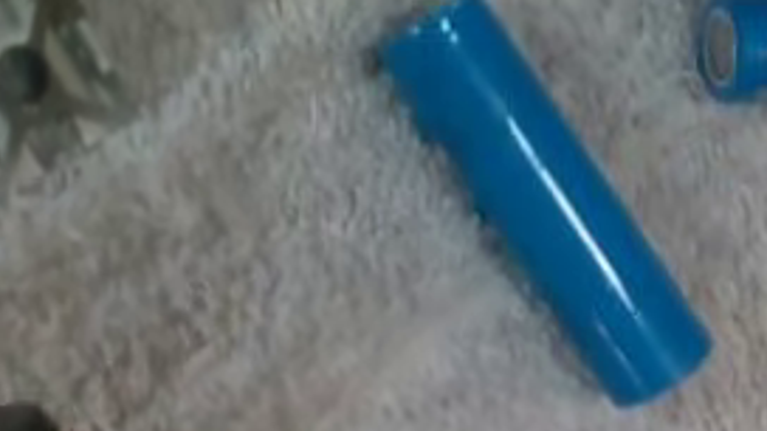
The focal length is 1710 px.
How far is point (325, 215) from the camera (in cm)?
25.9
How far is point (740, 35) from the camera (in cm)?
26.2
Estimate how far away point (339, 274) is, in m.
0.258
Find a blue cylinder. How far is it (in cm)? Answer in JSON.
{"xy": [469, 88], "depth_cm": 25.1}
